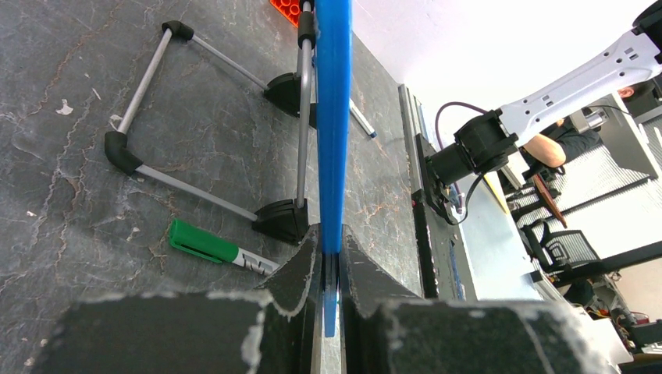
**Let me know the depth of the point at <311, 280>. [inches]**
3.4

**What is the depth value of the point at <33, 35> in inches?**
7.3

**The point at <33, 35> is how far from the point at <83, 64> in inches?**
1.0

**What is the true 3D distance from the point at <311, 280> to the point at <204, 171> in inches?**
6.8

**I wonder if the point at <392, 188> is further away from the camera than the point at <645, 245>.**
nope

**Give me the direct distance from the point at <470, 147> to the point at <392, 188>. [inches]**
7.1

